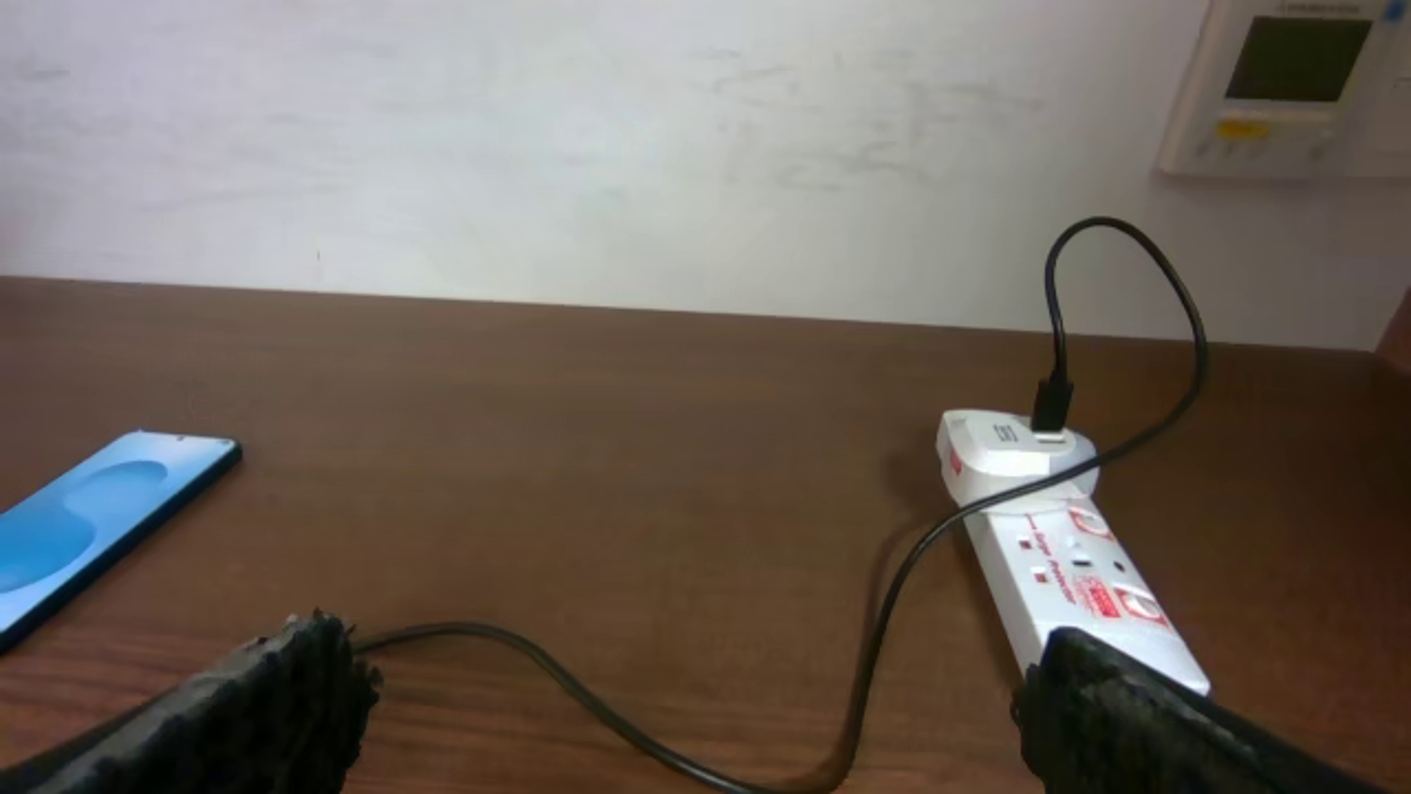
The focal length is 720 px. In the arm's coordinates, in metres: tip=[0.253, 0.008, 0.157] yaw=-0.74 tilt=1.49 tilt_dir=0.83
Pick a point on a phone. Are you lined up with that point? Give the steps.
Phone: at (100, 508)
Going straight down, the gripper lands: below the image
Offset right in the image ≈ -0.304 m
Offset up in the image ≈ 0.218 m
Image right, in the arm's axes = (cos(yaw), sin(yaw)) = (cos(-0.74), sin(-0.74)) = (0.738, -0.674)
Image up, in the arm's axes = (-sin(yaw), cos(yaw)) = (0.674, 0.738)
Move = offset right · image right + offset up · image up = -0.304 · (0.738, -0.674) + 0.218 · (0.674, 0.738) = (-0.077, 0.366) m
Goal = tip + move = (0.253, 0.008) + (-0.077, 0.366) = (0.176, 0.374) m
Length of the move = √((-0.077)² + 0.366²) = 0.374 m
Lined up (within 0.02 m)? 0.374 ≥ 0.02, so no
